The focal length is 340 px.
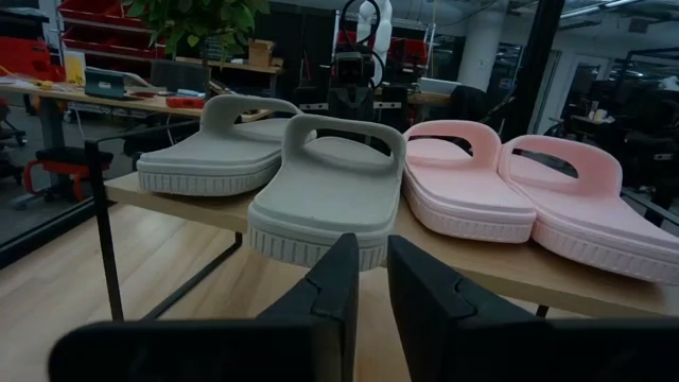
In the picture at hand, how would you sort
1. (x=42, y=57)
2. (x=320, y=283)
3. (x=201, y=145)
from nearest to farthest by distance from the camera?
(x=320, y=283), (x=201, y=145), (x=42, y=57)

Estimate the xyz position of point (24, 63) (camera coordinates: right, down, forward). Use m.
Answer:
(-2.060, -0.852, 2.216)

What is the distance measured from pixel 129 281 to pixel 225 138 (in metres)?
0.21

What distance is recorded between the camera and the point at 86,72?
196.2 centimetres

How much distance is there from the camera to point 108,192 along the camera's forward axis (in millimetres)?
242

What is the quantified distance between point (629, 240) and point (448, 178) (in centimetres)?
11.9

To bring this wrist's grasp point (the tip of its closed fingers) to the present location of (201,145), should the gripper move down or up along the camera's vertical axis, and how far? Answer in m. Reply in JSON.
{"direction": "up", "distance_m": 0.058}

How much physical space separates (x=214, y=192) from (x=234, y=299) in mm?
197

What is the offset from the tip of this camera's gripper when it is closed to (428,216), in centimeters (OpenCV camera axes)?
(4.7, -0.4, 11.7)

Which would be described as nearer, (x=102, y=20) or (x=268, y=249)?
(x=268, y=249)

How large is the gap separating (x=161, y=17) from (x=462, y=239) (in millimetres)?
505

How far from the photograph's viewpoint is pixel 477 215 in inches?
8.25

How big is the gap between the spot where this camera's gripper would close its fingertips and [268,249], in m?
0.07

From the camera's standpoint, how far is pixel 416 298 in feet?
0.25

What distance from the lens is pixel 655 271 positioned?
180 millimetres

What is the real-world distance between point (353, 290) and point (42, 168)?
10.000 feet

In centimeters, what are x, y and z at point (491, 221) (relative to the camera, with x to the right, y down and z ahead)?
(9.1, 1.6, 21.0)

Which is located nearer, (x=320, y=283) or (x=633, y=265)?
(x=320, y=283)

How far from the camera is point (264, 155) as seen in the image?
270 millimetres

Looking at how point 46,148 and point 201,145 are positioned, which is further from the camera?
point 46,148

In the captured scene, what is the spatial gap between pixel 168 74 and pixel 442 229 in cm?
265.2

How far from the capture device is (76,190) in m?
2.34

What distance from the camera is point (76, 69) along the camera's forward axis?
225.3 cm

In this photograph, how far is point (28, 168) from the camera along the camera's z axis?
2311mm

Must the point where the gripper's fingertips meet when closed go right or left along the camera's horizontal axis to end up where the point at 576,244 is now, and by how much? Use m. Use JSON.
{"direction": "right", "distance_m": 0.124}

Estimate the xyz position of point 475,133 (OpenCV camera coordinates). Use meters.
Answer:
(0.127, -0.058, 0.327)

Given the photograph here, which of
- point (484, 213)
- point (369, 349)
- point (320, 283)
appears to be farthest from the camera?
point (369, 349)
